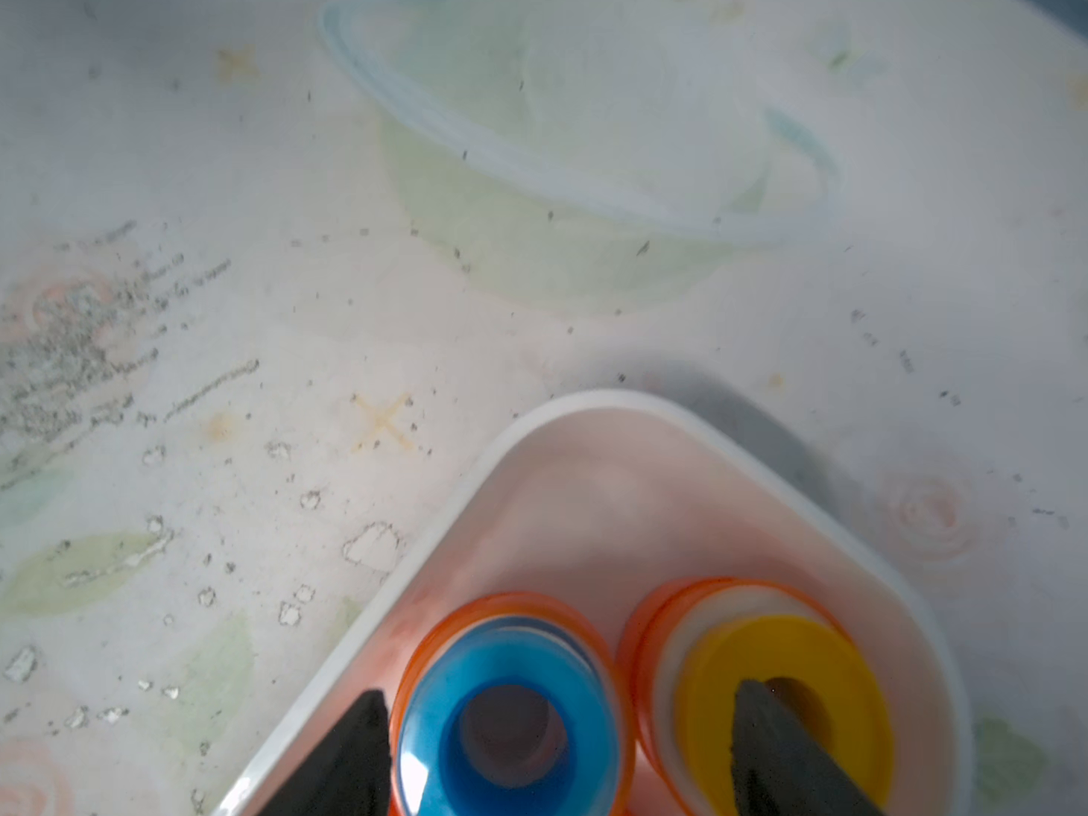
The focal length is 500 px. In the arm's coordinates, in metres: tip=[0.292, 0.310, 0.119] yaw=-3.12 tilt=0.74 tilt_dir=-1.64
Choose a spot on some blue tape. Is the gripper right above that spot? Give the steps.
Blue tape: at (498, 653)
Where the gripper would land: (536, 660)
Offset right in the picture: about -0.011 m
Offset up in the picture: about 0.002 m
Picture right, in the arm's axes = (cos(yaw), sin(yaw)) = (cos(-3.12), sin(-3.12)) = (-1.000, -0.022)
Picture up, in the arm's axes = (-sin(yaw), cos(yaw)) = (0.022, -1.000)
Move = offset right * picture right + offset up * picture up = -0.011 * (-1.000, -0.022) + 0.002 * (0.022, -1.000) = (0.011, -0.002) m
Goal = tip + move = (0.292, 0.310) + (0.011, -0.002) = (0.303, 0.308) m
Length of the move = sqrt(0.011^2 + (-0.002)^2) = 0.011 m
Lined up (within 0.02 m)? 0.011 < 0.02, so yes
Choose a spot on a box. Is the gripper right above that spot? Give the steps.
Box: at (599, 410)
Where the gripper would land: (536, 660)
Offset right in the picture: about 0.018 m
Offset up in the picture: about 0.068 m
Picture right, in the arm's axes = (cos(yaw), sin(yaw)) = (cos(-3.12), sin(-3.12)) = (-1.000, -0.022)
Picture up, in the arm's axes = (-sin(yaw), cos(yaw)) = (0.022, -1.000)
Move = offset right * picture right + offset up * picture up = 0.018 * (-1.000, -0.022) + 0.068 * (0.022, -1.000) = (-0.017, -0.068) m
Goal = tip + move = (0.292, 0.310) + (-0.017, -0.068) = (0.275, 0.242) m
Length of the move = sqrt((-0.017)^2 + (-0.068)^2) = 0.070 m
Lined up (within 0.02 m)? 0.070 >= 0.02, so no
